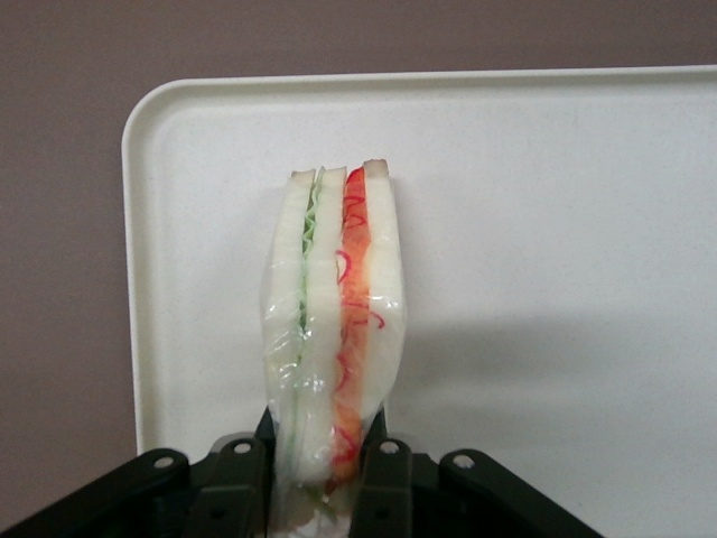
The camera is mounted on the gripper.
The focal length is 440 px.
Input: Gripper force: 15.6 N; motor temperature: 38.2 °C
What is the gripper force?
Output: 15.6 N
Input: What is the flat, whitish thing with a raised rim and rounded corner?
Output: A tray
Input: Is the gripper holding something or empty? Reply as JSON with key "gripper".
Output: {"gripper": "holding something"}
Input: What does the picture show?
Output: A black gripper holds a plastic-wrapped sandwich over a whitish tray on a brownish surface.
Input: What is the depth value of the sandwich at pixel (x=333, y=325) in centimetres? Digits only.
Output: 13.2
Input: Distance of the spot at pixel (x=463, y=113) from the lens in centimetres? Digits only.
Output: 22.6
